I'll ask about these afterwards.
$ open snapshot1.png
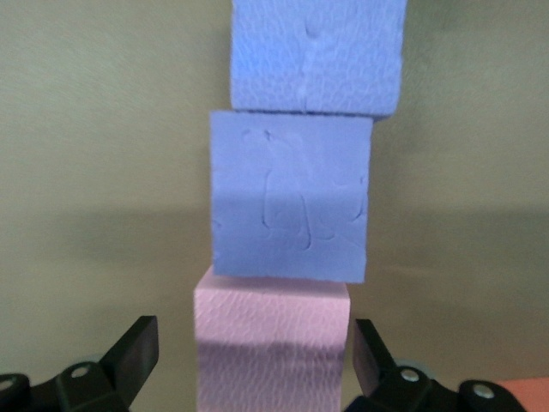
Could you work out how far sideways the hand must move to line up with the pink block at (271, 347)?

0.8 centimeters right

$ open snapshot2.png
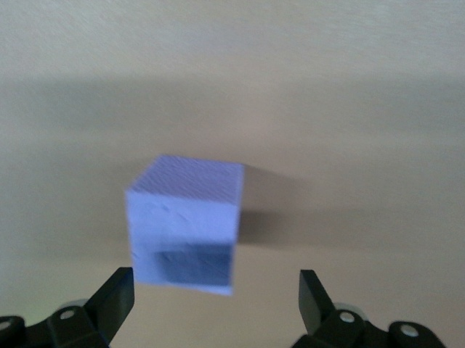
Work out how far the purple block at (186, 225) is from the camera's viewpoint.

14.9 centimeters

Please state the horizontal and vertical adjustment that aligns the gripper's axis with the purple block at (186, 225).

1.5 centimeters left, 3.8 centimeters up

